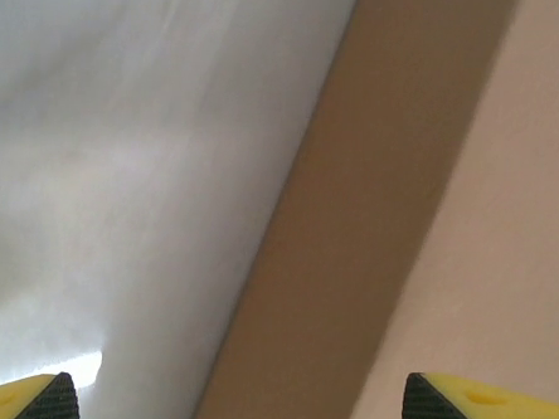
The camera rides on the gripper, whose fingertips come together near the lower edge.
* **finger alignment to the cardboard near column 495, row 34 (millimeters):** 54 to the right / 61 up
